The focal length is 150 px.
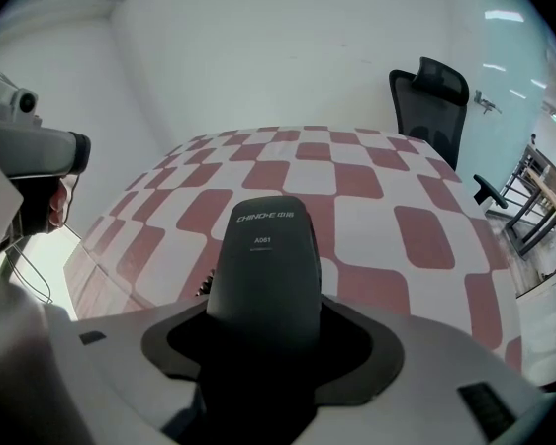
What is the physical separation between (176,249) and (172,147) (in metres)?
1.449

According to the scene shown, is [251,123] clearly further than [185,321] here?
Yes

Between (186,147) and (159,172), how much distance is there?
0.479 ft

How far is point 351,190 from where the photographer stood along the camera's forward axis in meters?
0.187

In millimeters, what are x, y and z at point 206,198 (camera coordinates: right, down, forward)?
(-108, -37, 210)

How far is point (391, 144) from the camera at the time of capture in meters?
0.275

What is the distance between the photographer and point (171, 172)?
0.980ft

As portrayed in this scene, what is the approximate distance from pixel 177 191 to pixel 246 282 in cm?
25.0

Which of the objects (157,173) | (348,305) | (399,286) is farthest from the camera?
(157,173)

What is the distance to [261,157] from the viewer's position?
274 mm

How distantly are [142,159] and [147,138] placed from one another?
0.201m

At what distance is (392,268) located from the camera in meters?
0.116

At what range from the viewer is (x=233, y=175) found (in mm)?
242

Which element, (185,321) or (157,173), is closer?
(185,321)

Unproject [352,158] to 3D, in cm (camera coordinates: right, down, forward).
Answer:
(13.3, -11.2, 23.9)

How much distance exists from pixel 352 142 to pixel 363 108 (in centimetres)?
69.7

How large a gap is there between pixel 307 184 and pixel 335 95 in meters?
0.843

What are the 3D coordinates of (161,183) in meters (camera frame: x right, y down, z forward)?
(-0.257, -0.087, 0.272)

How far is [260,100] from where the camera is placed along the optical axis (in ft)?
2.450

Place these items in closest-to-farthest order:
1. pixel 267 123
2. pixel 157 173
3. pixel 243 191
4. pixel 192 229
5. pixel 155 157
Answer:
pixel 192 229
pixel 243 191
pixel 157 173
pixel 267 123
pixel 155 157

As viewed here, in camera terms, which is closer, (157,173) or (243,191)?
(243,191)

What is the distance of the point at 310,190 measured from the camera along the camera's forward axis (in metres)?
0.194

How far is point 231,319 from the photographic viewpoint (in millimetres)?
67
